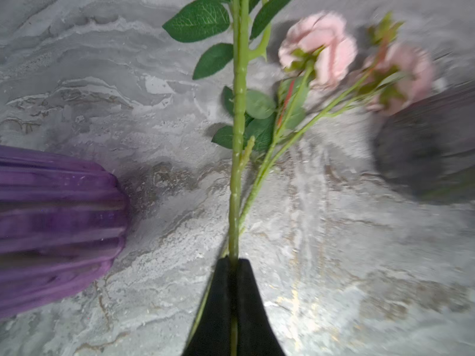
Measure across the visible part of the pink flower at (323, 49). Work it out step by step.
Real span ≈ 7.3 cm
Endpoints: (291, 27), (348, 66)
Span in pixels = √((348 - 291)² + (66 - 27)²) = 69 px
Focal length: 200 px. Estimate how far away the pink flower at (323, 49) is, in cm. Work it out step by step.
Distance from the camera = focal length · real span / span in pixels = 200 · 7.3 / 69 = 21.2 cm
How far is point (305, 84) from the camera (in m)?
0.220
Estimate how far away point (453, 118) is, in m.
0.157
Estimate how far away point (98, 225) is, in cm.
15.0
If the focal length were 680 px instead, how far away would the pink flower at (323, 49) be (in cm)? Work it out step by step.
Distance from the camera = focal length · real span / span in pixels = 680 · 7.3 / 69 = 71.9 cm
